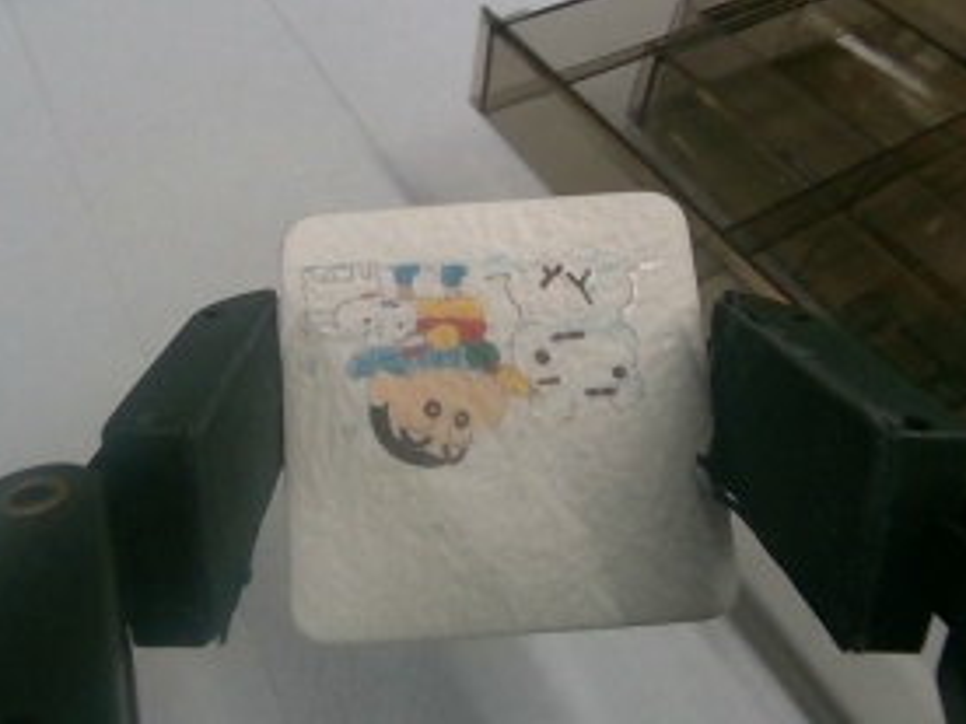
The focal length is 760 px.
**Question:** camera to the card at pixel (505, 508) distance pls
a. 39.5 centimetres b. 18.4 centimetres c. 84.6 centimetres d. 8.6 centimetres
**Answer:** d

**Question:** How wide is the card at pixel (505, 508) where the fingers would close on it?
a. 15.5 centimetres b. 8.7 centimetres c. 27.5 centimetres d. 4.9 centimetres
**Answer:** d

